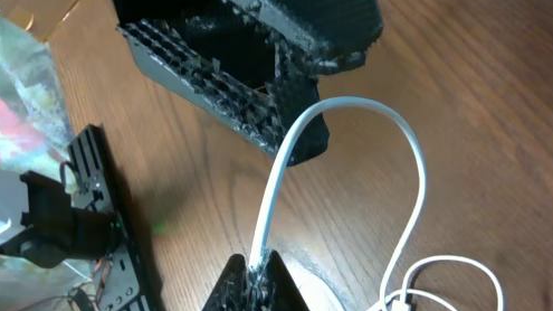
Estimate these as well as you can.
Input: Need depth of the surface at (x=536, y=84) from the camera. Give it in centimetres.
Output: Somewhere near 32.8 centimetres.
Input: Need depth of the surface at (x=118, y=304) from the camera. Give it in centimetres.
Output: Somewhere near 41.8 centimetres.
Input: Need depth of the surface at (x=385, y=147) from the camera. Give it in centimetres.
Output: Somewhere near 36.7 centimetres.
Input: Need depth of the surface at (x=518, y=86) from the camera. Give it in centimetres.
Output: Somewhere near 33.3 centimetres.
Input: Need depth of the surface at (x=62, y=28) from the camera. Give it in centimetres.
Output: Somewhere near 74.5 centimetres.
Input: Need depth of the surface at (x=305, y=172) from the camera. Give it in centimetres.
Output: Somewhere near 39.6 centimetres.
